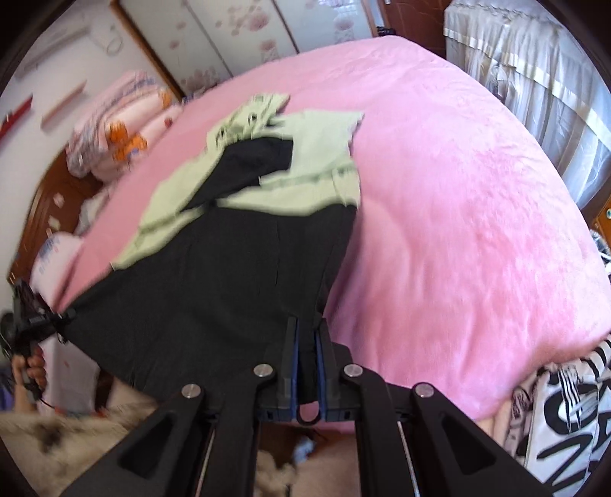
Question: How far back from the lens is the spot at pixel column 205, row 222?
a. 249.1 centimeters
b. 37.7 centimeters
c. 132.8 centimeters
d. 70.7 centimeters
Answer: b. 37.7 centimeters

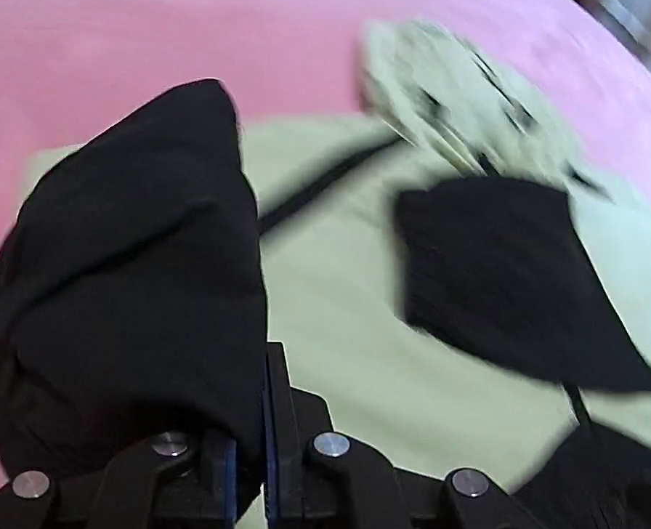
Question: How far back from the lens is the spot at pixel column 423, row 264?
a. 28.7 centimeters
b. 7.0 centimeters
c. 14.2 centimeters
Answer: a. 28.7 centimeters

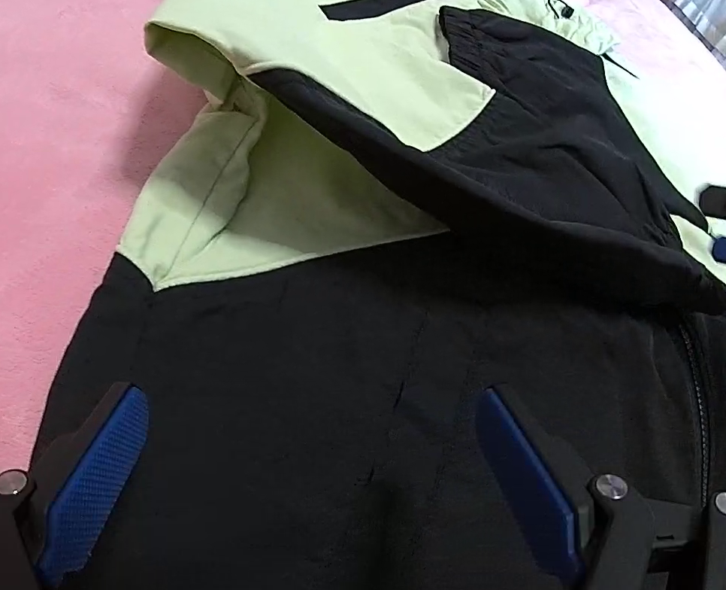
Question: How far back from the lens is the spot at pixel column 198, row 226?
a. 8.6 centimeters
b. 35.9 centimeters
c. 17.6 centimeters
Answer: c. 17.6 centimeters

